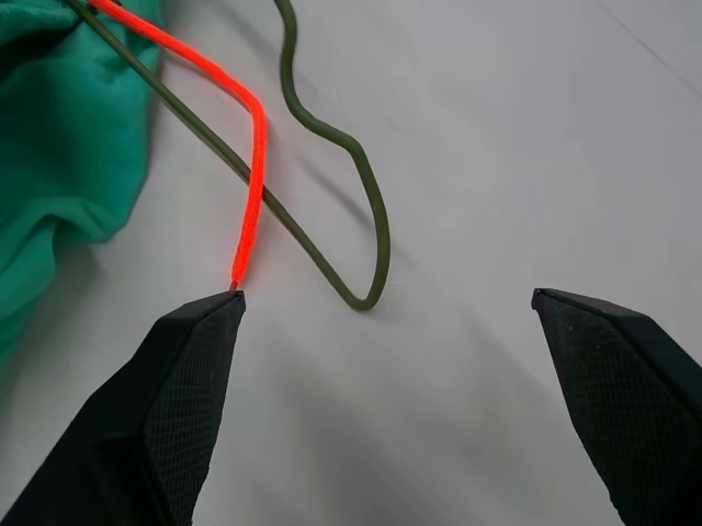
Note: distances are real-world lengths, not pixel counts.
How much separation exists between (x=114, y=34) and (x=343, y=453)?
0.173 meters

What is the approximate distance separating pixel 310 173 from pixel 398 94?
0.050m

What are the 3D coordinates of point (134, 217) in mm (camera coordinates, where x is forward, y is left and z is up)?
(153, 76, 16)

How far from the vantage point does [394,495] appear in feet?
0.430

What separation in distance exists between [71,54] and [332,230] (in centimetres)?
11.5

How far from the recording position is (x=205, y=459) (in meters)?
0.077

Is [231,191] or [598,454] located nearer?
[598,454]

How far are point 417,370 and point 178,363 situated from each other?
0.094 meters

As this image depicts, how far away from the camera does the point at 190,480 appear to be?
0.070 metres

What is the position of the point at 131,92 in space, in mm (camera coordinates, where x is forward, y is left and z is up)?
(158, 80, 63)

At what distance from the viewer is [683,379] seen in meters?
0.061

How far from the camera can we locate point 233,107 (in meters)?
0.170

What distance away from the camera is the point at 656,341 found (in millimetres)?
69

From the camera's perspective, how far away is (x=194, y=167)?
0.531 feet

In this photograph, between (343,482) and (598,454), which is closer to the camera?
(598,454)

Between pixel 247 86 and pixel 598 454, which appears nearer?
pixel 598 454

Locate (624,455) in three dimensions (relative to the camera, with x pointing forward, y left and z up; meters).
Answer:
(0.070, -0.045, -0.032)

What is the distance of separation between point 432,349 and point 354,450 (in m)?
0.041

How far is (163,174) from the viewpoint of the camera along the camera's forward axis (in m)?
0.159

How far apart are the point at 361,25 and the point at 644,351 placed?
0.168 meters

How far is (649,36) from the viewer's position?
0.229 metres
